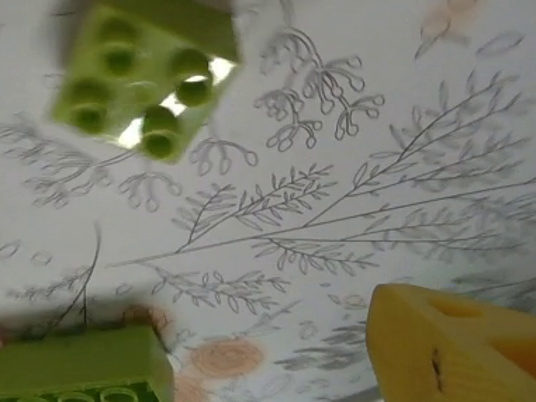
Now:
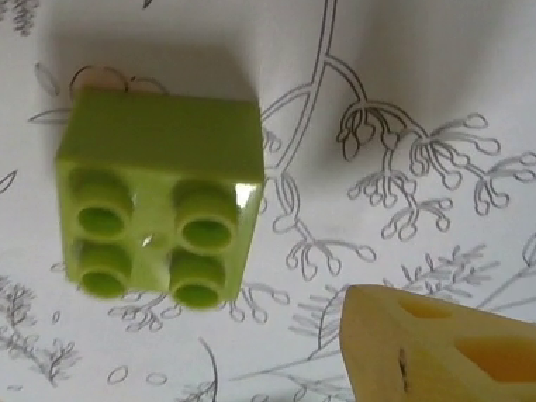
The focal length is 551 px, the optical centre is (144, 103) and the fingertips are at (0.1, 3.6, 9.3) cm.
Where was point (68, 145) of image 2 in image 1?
out of view
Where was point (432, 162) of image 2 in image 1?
[318, 88]
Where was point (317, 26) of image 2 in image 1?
out of view
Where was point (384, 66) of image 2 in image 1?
[312, 5]
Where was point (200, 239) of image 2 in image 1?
[182, 96]
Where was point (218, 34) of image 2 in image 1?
out of view
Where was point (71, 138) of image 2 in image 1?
out of view
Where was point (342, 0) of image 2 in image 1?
out of view
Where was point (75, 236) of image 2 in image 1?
[81, 75]
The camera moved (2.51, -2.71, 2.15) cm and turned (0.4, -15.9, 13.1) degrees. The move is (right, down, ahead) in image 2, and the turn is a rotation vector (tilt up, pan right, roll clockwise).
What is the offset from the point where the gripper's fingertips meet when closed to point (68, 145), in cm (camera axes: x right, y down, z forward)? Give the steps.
Match in image 1: out of view, so can't triangulate
Depth by eye ≈ 8.4 cm
Right of the camera = (x - centre x) * depth / focal length = (68 - 144) * 8.4 / 551 = -1.2 cm
Down from the camera = (y - centre y) * depth / focal length = (145 - 103) * 8.4 / 551 = 0.6 cm
Offset = (right, down, depth) - fingertips = (-1.2, 0.6, 8.4) - (0.1, 3.6, 9.3) = (-1.3, -3.0, -0.9) cm
If I closed now, would that point be between the fingertips? no
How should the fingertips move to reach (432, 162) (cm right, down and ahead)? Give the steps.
Match in image 1: (318, 88)
Lens distortion: small
Without the rotation = (318, 88) rotated by (-0.4, 15.9, -13.1) degrees = (497, 26)
Disparity in y = 26 - 162 = -136 px
Pixels from centre = 26 - 103 = -77 px
Depth = (focal length * move down - pixels from centre * move ahead) / disparity = (551 * (-2.71) - (-77) * 2.15) / (-136) = (-1493.21 - (-165.55)) / (-136) = -1327.66 / (-136) = 9.8 cm
Right of the camera = (x - centre x) * depth / focal length = (432 - 144) * 9.8 / 551 = 5.1 cm
Down from the camera = (y - centre y) * depth / focal length = (162 - 103) * 9.8 / 551 = 1.0 cm
Offset = (right, down, depth) - fingertips = (5.1, 1.0, 9.8) - (0.1, 3.6, 9.3) = (5.0, -2.6, 0.5) cm
If I closed now, would that point be between the fingertips? no
